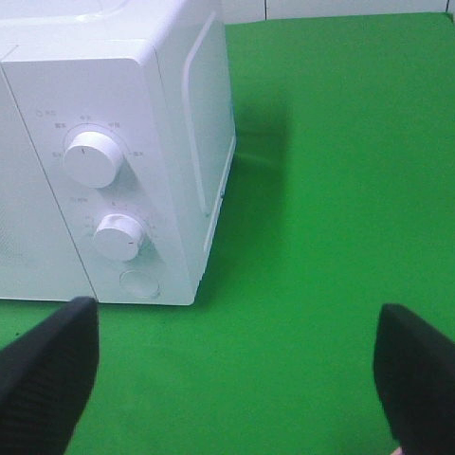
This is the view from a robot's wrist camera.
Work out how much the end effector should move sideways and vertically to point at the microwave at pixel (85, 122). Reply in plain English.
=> Go 10.2 centimetres left and 2.0 centimetres up.
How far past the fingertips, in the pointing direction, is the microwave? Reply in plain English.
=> 22.1 centimetres ahead.
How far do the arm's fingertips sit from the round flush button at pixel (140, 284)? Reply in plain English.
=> The round flush button at pixel (140, 284) is 31.3 centimetres away.
